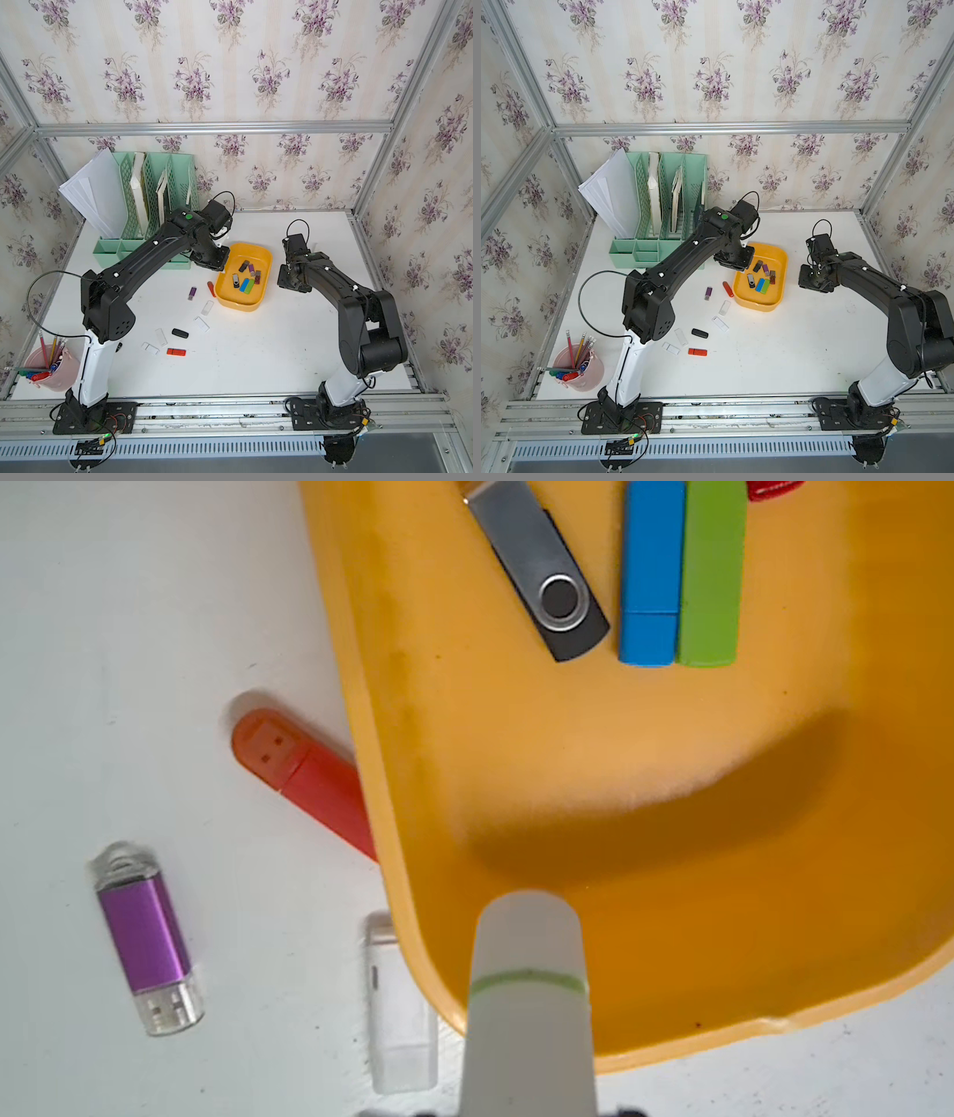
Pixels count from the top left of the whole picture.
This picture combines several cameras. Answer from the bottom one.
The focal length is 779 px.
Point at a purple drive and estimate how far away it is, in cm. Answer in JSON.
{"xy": [146, 935], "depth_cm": 22.5}
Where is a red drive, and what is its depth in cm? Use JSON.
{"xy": [303, 778], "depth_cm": 22.2}
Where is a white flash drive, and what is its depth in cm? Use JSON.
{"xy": [529, 1034], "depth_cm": 9.3}
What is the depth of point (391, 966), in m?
0.240
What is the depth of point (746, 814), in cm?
25.5
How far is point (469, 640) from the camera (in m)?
0.228
